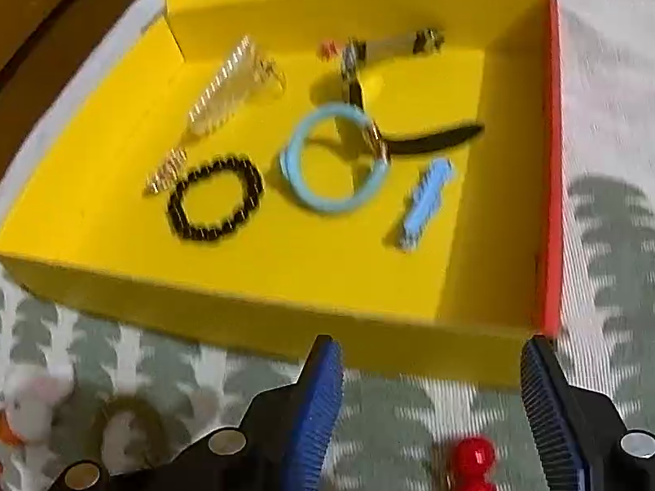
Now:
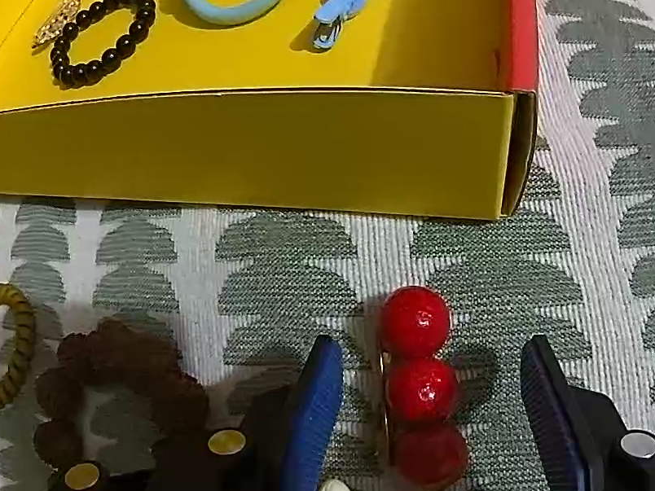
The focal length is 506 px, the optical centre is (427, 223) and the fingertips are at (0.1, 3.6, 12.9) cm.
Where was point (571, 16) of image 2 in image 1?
[594, 221]
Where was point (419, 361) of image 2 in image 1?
[475, 481]
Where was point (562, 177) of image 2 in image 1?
[576, 356]
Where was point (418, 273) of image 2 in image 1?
[474, 422]
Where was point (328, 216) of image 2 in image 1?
[414, 379]
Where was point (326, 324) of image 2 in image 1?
[411, 455]
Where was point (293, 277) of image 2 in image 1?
[387, 421]
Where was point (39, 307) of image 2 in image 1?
[168, 419]
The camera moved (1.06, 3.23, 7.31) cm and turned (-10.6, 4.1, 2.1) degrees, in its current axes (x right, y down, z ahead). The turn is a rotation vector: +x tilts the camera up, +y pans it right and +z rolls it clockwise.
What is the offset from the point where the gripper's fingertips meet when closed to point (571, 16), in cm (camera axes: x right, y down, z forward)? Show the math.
In image 1: (594, 221)
Lens distortion: too large to triangulate
Depth by eye ~ 19.2 cm
Right of the camera ~ 6.0 cm
Down from the camera ~ -8.6 cm
From the fingertips = (right, down, depth) - fingertips = (6.0, -8.6, 19.2) - (0.1, 3.6, 12.9) = (5.9, -12.2, 6.3) cm
Is that point where the fingertips would close? no
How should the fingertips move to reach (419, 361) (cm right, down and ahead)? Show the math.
In image 1: (475, 481)
Lens distortion: too large to triangulate
Depth by eye ~ 12.8 cm
Right of the camera = (x - centre x) * depth / focal length = (419 - 427) * 12.8 / 506 = -0.2 cm
Down from the camera = (y - centre y) * depth / focal length = (361 - 223) * 12.8 / 506 = 3.5 cm
From the fingertips = (right, down, depth) - fingertips = (-0.2, 3.5, 12.8) - (0.1, 3.6, 12.9) = (-0.3, -0.1, -0.1) cm
Is that point where the fingertips would close? yes
